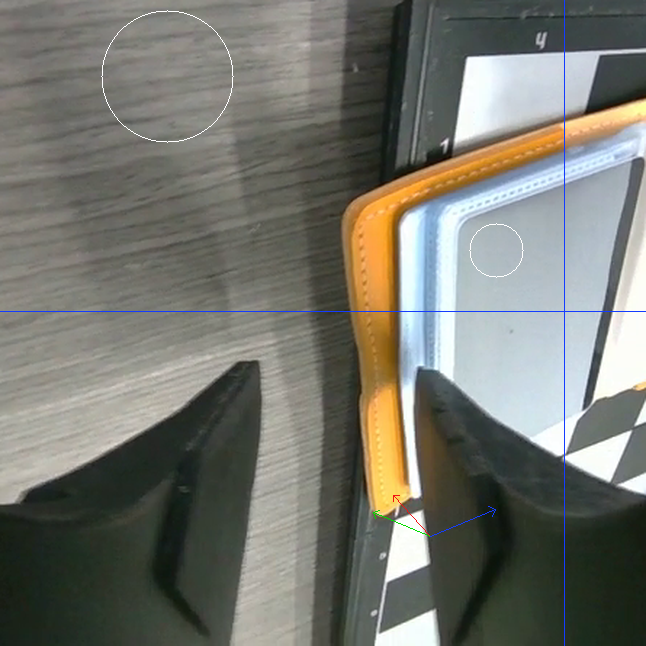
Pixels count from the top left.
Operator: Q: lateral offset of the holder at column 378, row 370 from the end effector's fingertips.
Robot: 0.4 inches to the right, roughly.
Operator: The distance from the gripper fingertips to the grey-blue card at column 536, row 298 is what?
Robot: Around 2.1 inches to the grey-blue card at column 536, row 298.
